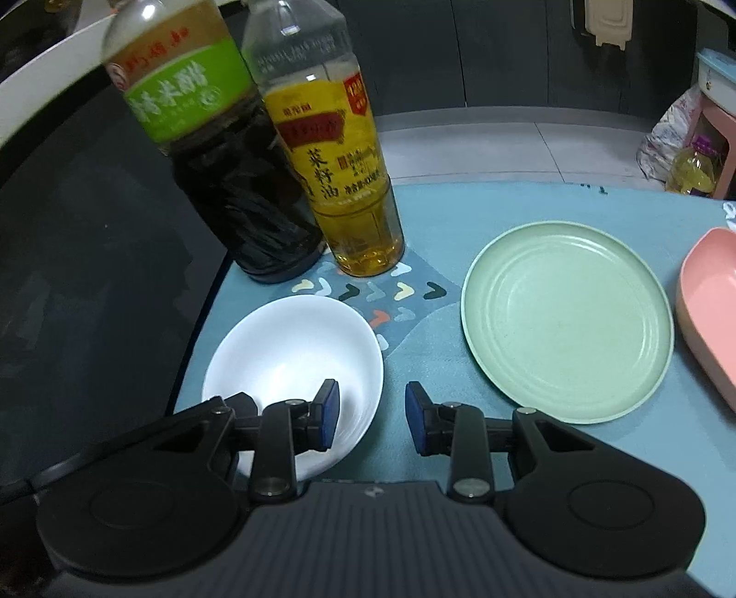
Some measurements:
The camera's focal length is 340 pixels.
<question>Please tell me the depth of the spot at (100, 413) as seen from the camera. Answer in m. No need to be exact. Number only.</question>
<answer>0.24</answer>
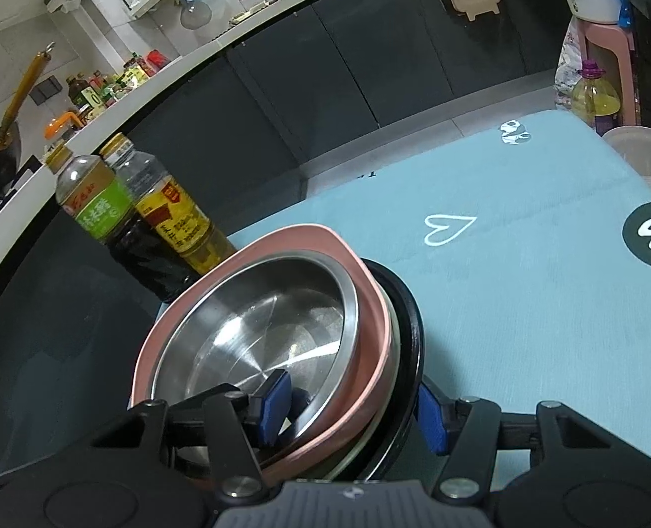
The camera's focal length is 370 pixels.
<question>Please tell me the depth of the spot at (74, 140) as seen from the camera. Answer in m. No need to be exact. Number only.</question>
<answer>0.51</answer>
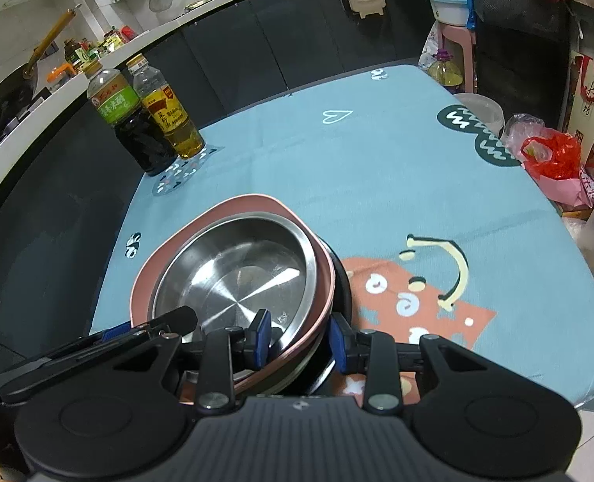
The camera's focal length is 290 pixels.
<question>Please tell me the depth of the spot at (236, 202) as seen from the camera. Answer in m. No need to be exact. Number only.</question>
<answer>0.19</answer>
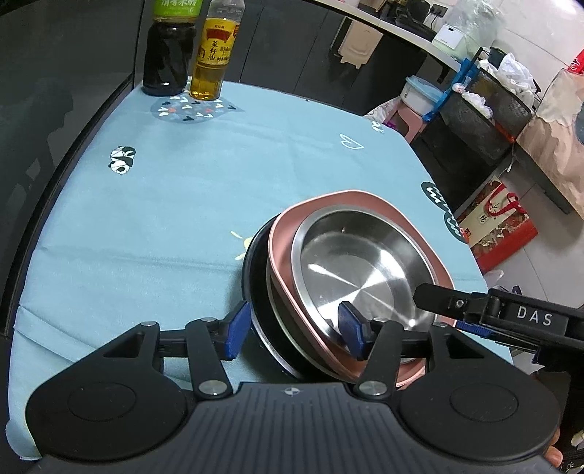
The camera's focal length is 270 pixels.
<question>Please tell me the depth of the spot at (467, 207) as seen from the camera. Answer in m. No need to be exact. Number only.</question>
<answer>1.03</answer>
